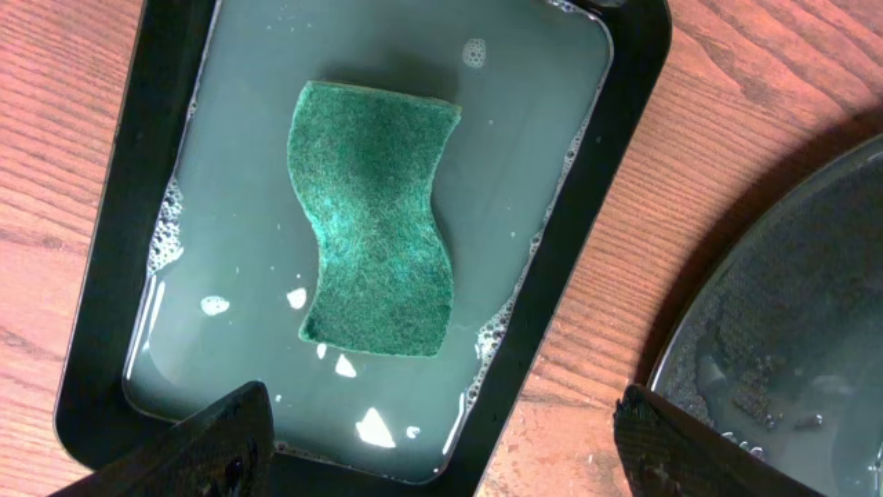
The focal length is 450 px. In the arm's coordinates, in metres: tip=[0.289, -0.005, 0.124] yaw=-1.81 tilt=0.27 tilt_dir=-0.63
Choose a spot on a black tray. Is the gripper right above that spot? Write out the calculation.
Black tray: pixel (102, 428)
Going straight down, the gripper lands at: (417, 283)
Gap right in the picture ≈ -0.148 m
Gap up in the picture ≈ -0.074 m
Picture right, in the arm's axes = (cos(yaw), sin(yaw)) = (cos(-1.81), sin(-1.81)) = (-0.237, -0.972)
Picture up, in the arm's axes = (-sin(yaw), cos(yaw)) = (0.972, -0.237)
Move = gap right × picture right + gap up × picture up = -0.148 × (-0.237, -0.972) + (-0.074) × (0.972, -0.237) = (-0.037, 0.161) m
Target = tip + move = (0.289, -0.005) + (-0.037, 0.161) = (0.252, 0.156) m
Length of the move = √((-0.037)² + 0.161²) = 0.165 m
Lined up (within 0.02 m)? 0.165 ≥ 0.02, so no
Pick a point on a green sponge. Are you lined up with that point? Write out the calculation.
Green sponge: pixel (369, 133)
Going straight down, the gripper lands at: (417, 283)
Gap right in the picture ≈ -0.019 m
Gap up in the picture ≈ 0.061 m
Picture right, in the arm's axes = (cos(yaw), sin(yaw)) = (cos(-1.81), sin(-1.81)) = (-0.237, -0.972)
Picture up, in the arm's axes = (-sin(yaw), cos(yaw)) = (0.972, -0.237)
Move = gap right × picture right + gap up × picture up = -0.019 × (-0.237, -0.972) + 0.061 × (0.972, -0.237) = (0.064, 0.004) m
Target = tip + move = (0.289, -0.005) + (0.064, 0.004) = (0.353, -0.001) m
Length of the move = √(0.064² + 0.004²) = 0.064 m
Lined up (within 0.02 m)? 0.064 ≥ 0.02, so no
